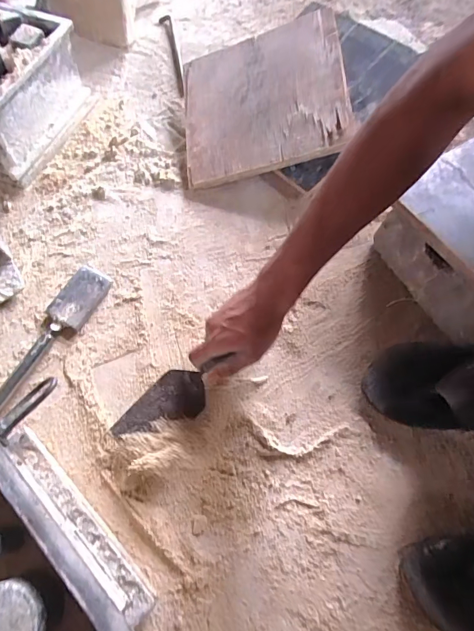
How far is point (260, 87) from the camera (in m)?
0.622
